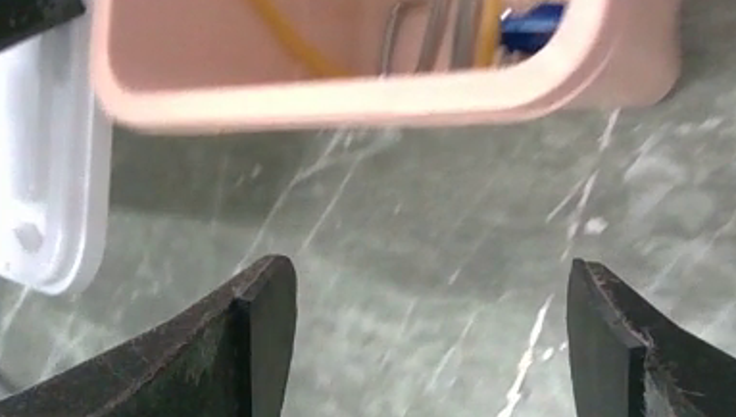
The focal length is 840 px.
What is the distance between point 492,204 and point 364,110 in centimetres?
15.3

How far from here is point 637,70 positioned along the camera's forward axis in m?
0.286

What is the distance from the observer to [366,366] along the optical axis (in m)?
0.428

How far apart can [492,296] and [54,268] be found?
19.5cm

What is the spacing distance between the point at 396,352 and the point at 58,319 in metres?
0.276

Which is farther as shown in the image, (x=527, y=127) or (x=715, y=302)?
(x=527, y=127)

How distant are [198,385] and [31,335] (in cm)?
54.7

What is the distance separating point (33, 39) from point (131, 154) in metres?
0.161

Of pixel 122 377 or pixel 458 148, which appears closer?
pixel 122 377

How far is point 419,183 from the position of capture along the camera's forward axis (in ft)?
1.359

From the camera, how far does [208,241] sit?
50.2 cm

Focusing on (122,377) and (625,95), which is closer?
(122,377)

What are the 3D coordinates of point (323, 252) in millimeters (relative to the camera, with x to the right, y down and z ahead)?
(-22, 23, 449)

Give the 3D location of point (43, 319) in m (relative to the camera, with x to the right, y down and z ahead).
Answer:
(-0.218, 0.075, 0.596)

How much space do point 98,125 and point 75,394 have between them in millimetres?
303

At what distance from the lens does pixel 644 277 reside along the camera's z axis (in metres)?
0.342

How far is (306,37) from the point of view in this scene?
1.329 ft

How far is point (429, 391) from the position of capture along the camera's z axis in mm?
404

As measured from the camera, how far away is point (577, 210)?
362 mm

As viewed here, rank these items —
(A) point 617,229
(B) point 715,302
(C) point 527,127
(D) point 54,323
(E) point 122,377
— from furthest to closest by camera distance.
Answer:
(D) point 54,323, (C) point 527,127, (A) point 617,229, (B) point 715,302, (E) point 122,377

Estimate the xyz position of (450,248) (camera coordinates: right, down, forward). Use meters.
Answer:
(0.041, 0.019, 0.401)

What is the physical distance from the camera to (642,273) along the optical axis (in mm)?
342

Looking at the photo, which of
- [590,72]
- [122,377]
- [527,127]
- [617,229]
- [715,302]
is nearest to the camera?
[122,377]
